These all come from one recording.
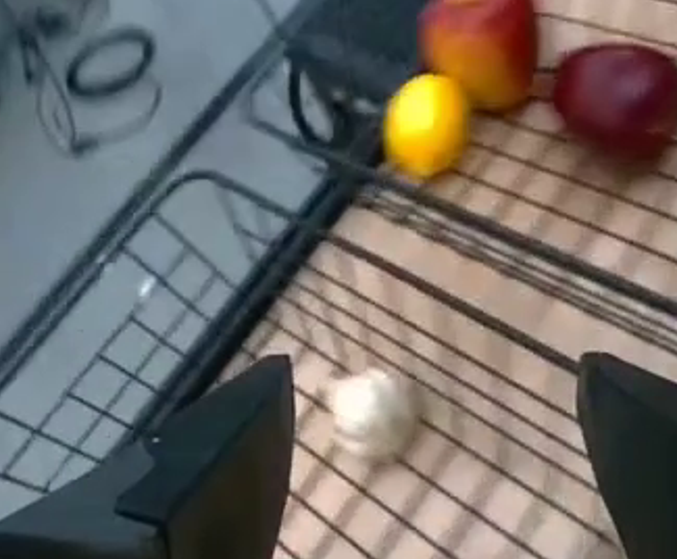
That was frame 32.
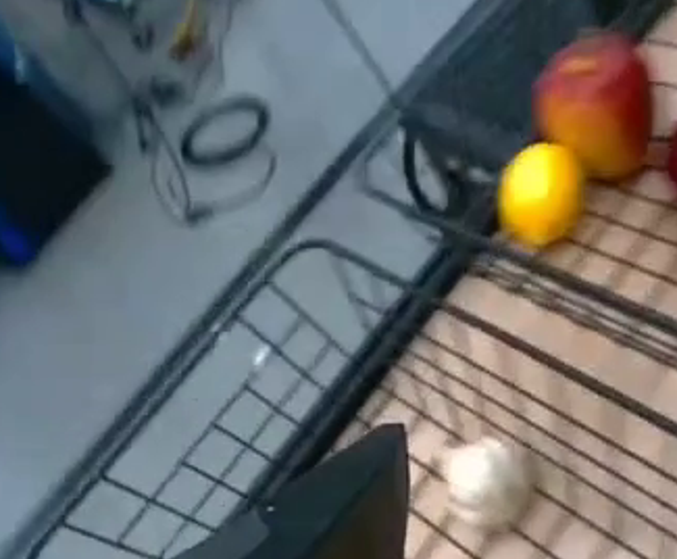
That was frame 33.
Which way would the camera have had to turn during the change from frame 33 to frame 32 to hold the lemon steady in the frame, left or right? left
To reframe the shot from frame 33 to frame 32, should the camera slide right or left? right
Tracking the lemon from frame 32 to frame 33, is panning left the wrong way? yes
